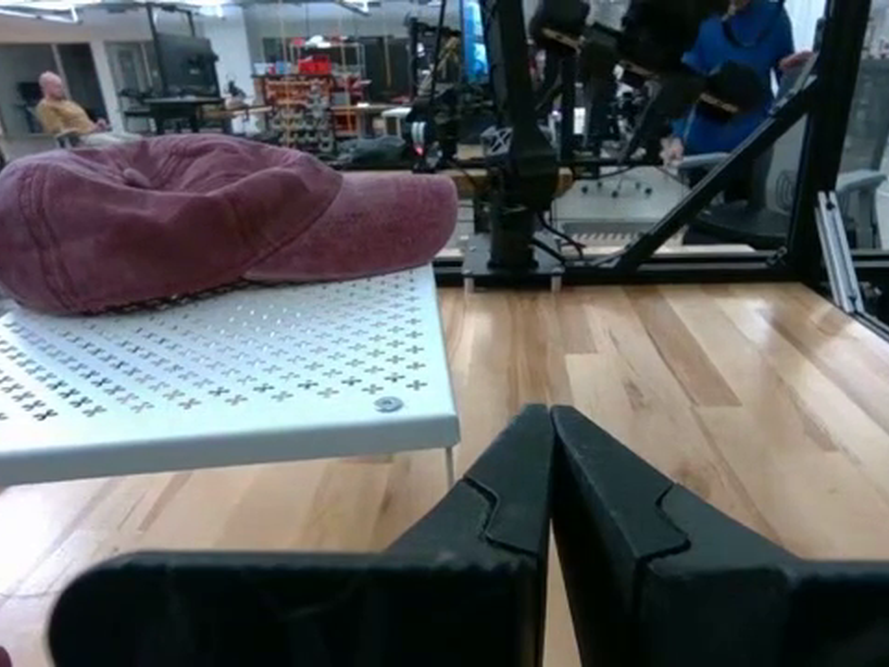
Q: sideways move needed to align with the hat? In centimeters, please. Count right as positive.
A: -16.4
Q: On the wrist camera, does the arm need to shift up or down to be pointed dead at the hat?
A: up
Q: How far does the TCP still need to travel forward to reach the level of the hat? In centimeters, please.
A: 18.5
